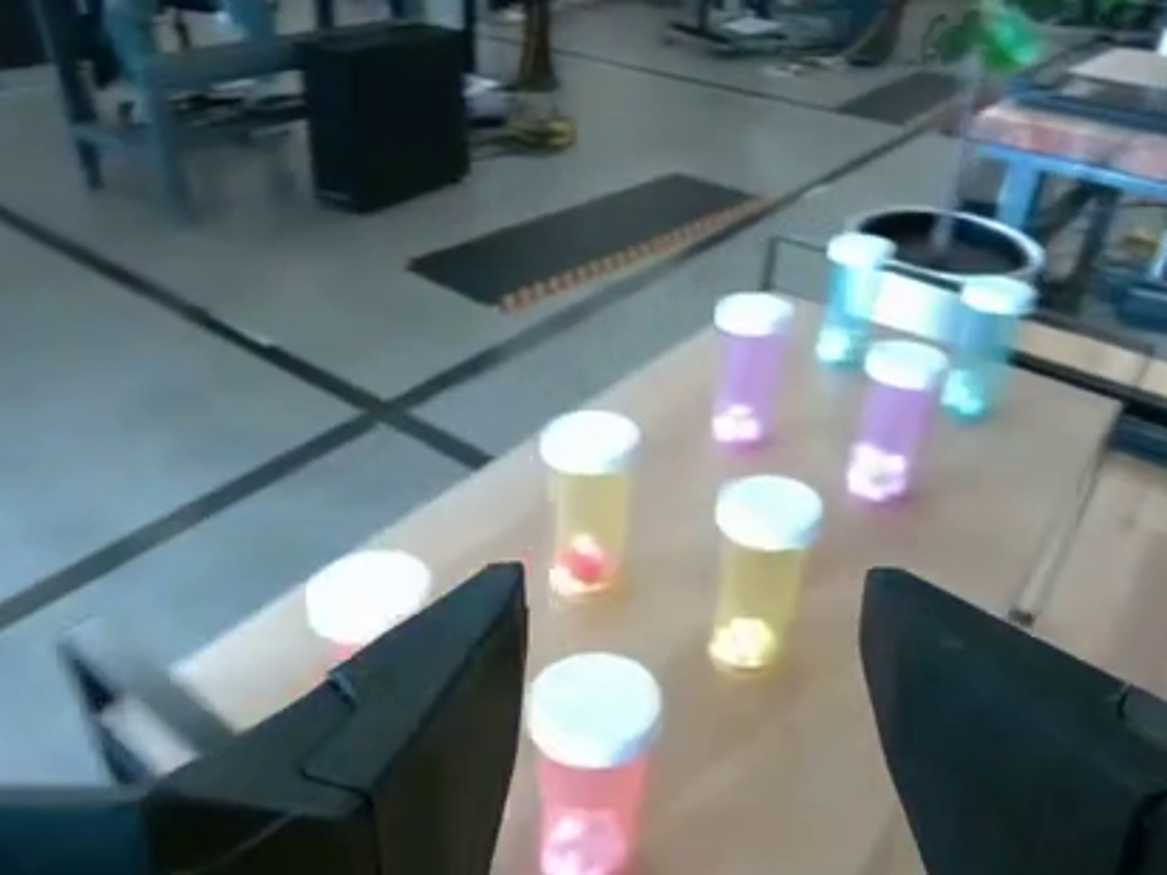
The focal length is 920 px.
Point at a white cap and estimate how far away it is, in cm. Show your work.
Position in the image: (596, 695)
Endpoints: (594, 652), (594, 768)
Size in the image = 768 - 652 = 116 px
Real size: about 2.6 cm
Depth = focal length * real size / size in the image = 920 * 2.6 / 116 = 20.6 cm
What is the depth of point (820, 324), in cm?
48.9
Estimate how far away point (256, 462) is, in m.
2.026
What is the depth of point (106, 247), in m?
2.960
